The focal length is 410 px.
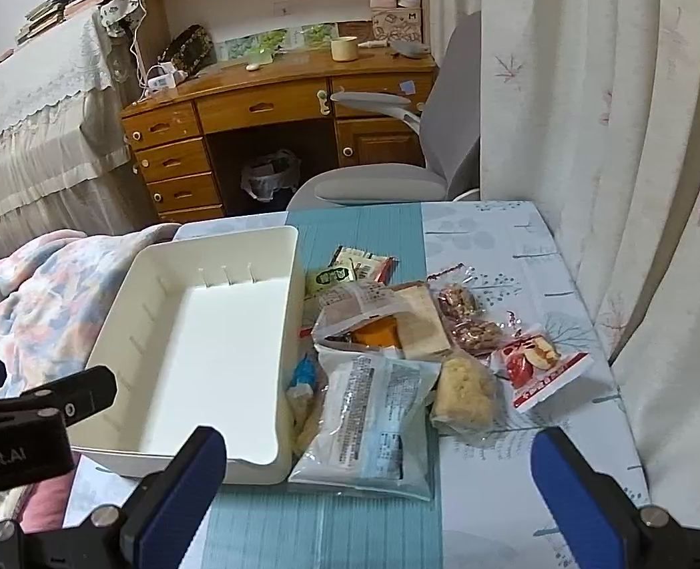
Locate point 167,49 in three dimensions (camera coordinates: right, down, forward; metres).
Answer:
(-0.796, -1.016, 1.416)

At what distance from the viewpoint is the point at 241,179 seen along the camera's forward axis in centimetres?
173.5

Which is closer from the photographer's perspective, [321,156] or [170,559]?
[170,559]

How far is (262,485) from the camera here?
0.365 meters

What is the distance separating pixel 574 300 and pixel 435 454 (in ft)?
0.967

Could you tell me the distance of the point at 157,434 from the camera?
16.60 inches

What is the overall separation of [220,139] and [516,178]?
1262mm

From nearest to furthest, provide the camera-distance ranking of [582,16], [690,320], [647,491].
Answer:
[690,320] < [647,491] < [582,16]

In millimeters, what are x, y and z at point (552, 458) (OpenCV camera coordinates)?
(51, 44, 87)

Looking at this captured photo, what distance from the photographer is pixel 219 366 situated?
0.484 meters

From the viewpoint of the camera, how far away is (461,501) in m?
0.335

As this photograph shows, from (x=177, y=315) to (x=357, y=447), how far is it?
35.5 cm

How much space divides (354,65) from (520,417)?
1.241m

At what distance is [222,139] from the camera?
1545mm

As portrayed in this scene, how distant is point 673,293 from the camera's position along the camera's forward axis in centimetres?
28.7

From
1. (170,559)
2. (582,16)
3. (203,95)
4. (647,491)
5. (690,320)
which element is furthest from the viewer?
(203,95)

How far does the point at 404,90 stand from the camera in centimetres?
124.2

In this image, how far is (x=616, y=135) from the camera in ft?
1.101

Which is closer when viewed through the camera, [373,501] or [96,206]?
[373,501]

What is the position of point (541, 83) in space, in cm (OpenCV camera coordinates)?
(28.0, -31.0, 51.1)

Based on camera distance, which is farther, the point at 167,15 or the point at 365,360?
the point at 167,15

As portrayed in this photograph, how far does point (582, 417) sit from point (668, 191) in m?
0.256

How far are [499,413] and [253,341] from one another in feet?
1.016
